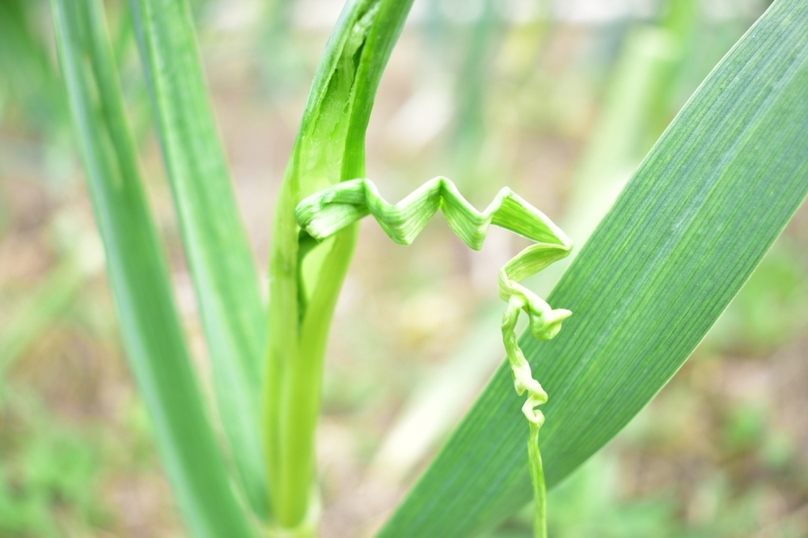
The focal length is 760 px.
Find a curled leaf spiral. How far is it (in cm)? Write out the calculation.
Pixel: (472, 233)
Opposite edges: (368, 179), (545, 533)
Apparent size = √((545 − 368)² + (533 − 179)²) = 396 px
True size ≈ 10.0 cm
Depth = focal length × true size ÷ apparent size = 760 × 10.0 ÷ 396 = 19.2 cm
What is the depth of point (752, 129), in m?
0.189
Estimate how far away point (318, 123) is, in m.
0.202
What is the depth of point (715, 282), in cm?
19.7
